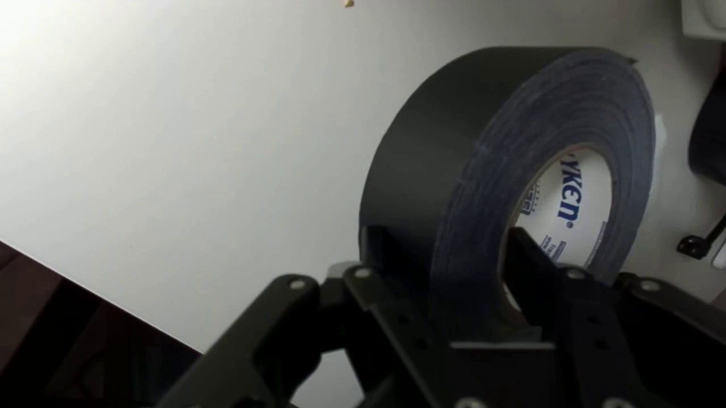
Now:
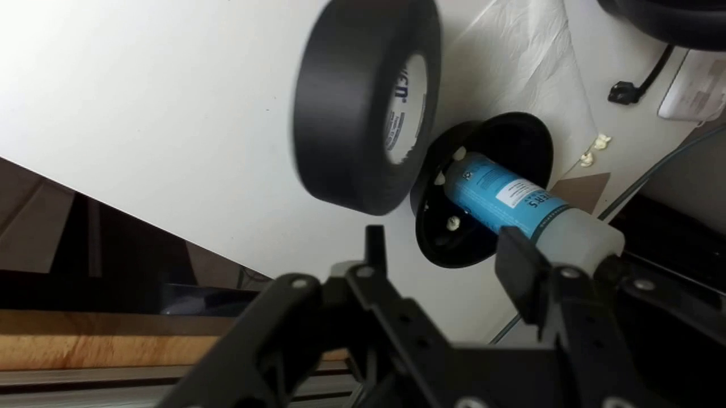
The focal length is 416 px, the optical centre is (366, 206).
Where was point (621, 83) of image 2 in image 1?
[693, 237]
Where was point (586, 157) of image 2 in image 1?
hidden
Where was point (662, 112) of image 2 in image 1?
[717, 263]
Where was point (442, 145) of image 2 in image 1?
hidden
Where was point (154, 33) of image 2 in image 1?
[309, 173]
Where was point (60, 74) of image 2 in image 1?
[204, 210]
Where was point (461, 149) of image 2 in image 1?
hidden
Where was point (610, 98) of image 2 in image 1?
[680, 250]
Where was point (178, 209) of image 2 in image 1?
hidden
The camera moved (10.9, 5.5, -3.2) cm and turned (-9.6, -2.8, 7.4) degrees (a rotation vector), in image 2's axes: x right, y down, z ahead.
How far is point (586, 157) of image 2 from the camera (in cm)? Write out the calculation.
Same point in image 1: hidden, so can't triangulate
Depth ≈ 59.2 cm
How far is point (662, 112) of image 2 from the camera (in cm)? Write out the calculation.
Same point in image 1: (717, 263)
Lens distortion: small
Without the rotation = (717, 263) rotated by (9.6, 2.8, -7.4) degrees = (753, 145)
Parallax in x = 753 − 662 = 91 px
Pixels from centre = 753 − 366 = 387 px
Depth = (focal length × move right − pixels from centre × move ahead) ÷ parallax = (416 × 10.9 − 387 × (-3.2)) ÷ 91 = (4534.4 − (-1238.4)) ÷ 91 = 5772.8 ÷ 91 = 63.4 cm
